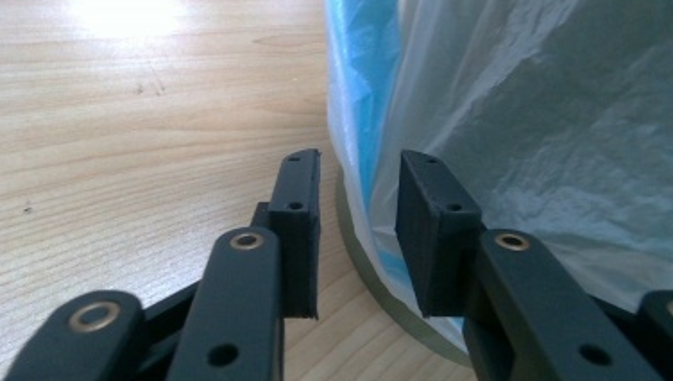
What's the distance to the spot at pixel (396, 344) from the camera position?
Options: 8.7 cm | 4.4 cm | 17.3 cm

17.3 cm

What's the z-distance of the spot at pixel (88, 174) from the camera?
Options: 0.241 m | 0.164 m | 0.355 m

0.164 m

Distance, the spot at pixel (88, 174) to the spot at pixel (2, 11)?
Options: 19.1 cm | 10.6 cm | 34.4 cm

10.6 cm

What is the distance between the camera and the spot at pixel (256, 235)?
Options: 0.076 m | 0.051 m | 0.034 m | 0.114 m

0.076 m

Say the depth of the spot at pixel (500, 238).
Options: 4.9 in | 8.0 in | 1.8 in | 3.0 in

3.0 in

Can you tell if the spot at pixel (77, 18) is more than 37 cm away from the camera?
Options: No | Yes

No

